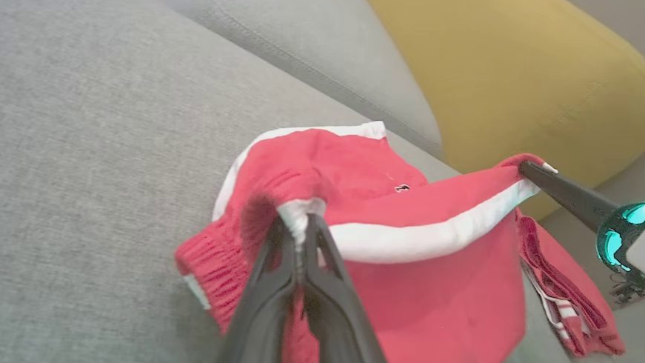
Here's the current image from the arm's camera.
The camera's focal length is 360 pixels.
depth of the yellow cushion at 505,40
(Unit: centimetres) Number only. 80.9
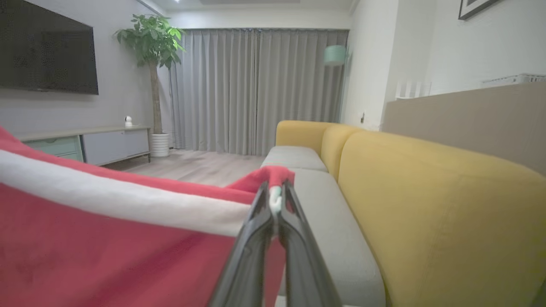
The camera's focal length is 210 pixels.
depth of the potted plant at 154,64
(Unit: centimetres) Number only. 304.0
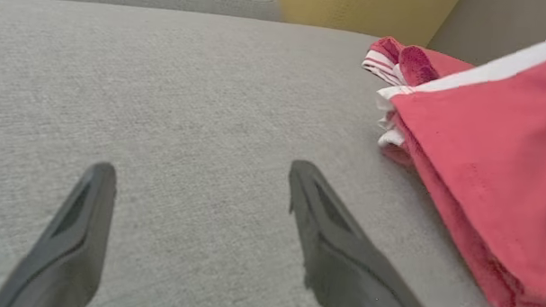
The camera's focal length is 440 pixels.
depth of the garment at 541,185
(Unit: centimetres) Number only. 24.6
